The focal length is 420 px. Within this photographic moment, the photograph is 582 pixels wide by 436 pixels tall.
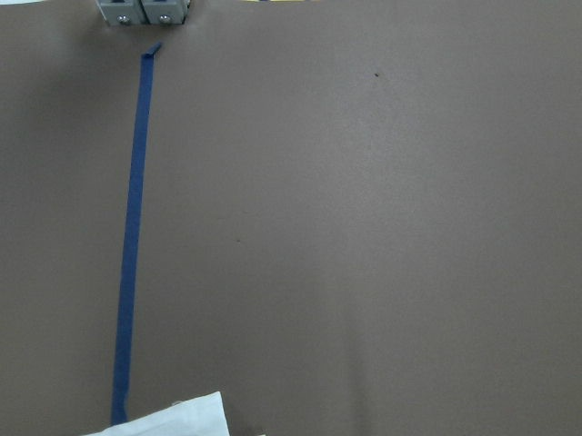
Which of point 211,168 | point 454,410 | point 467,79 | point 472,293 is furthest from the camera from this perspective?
point 467,79

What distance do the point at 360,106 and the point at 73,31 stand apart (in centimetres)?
24.8

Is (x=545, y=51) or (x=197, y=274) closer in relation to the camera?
(x=197, y=274)

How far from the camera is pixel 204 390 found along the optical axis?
0.864 ft

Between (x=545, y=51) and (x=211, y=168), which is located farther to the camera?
(x=545, y=51)

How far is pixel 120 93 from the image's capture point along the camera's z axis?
0.332 metres

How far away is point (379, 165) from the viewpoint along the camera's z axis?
317 millimetres

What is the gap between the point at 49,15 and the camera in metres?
0.356

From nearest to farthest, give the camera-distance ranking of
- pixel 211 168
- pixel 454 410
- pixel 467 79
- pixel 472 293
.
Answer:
pixel 454 410 → pixel 472 293 → pixel 211 168 → pixel 467 79

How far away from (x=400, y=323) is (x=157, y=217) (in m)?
0.183

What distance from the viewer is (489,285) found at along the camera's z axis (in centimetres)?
28.9

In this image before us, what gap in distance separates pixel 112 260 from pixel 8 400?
103 millimetres

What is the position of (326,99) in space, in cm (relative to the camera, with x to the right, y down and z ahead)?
(2.7, -9.3, 33.5)

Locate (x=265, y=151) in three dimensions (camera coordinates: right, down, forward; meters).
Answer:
(-0.021, -0.050, 0.319)

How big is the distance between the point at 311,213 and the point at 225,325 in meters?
0.098

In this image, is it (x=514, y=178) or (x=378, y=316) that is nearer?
(x=378, y=316)

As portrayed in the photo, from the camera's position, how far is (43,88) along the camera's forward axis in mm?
333

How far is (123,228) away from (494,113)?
11.65 inches

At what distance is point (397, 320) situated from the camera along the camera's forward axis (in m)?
0.280

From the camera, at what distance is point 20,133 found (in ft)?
1.047

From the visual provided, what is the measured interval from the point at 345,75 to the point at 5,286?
0.292 m

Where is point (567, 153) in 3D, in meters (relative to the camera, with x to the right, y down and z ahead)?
(0.213, -0.049, 0.324)

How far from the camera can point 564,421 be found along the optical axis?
261 mm
